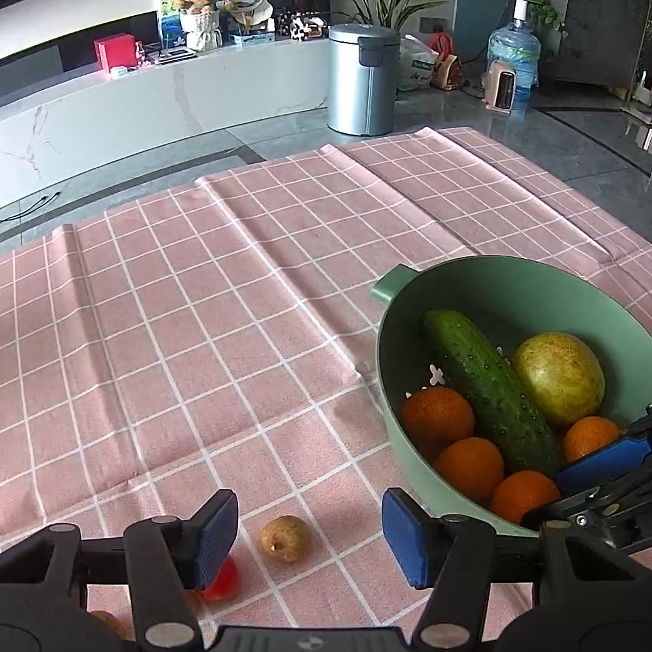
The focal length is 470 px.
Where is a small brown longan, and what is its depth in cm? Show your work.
Location: (284, 538)
Opposite edges: (264, 554), (308, 526)
Apparent size = sqrt((308 - 264)**2 + (554 - 526)**2) = 52 px
Real size ~ 2.8 cm
Distance = focal length * real size / apparent size = 470 * 2.8 / 52 = 25.3 cm
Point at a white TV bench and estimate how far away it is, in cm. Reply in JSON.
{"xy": [130, 120], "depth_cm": 135.2}
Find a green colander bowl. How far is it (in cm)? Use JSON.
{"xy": [521, 282], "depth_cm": 29.7}
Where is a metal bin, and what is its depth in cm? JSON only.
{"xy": [361, 78], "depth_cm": 133.2}
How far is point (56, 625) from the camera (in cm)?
5.5
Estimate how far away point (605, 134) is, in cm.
184.8
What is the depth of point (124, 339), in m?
0.356
